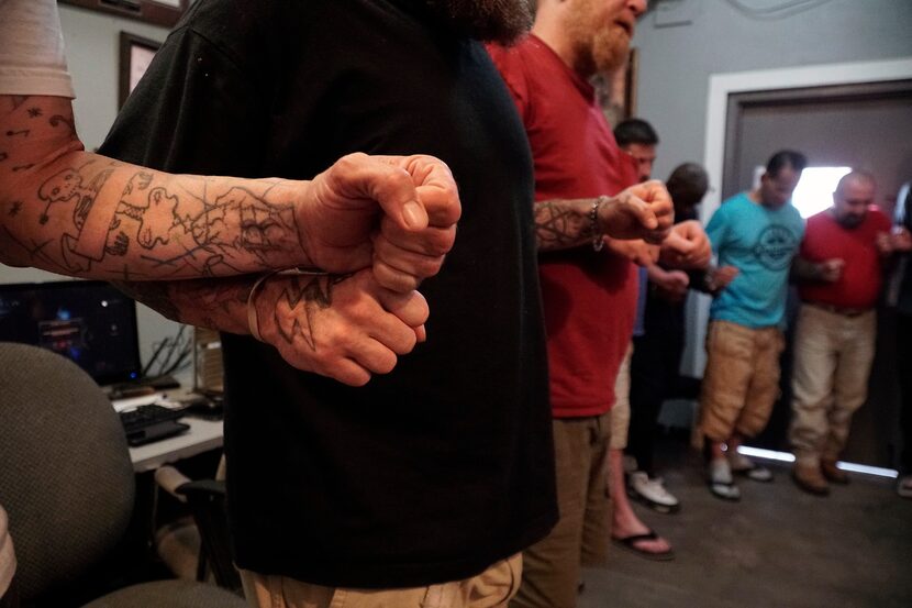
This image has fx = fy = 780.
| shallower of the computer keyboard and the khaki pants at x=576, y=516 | the khaki pants |
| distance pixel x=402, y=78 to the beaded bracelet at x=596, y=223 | 0.45 m |
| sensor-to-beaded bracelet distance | 1.19 m |
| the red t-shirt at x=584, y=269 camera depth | 1.30 m |
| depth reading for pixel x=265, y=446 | 0.87 m |
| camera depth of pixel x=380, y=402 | 0.85 m |
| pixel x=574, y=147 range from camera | 1.28 m |
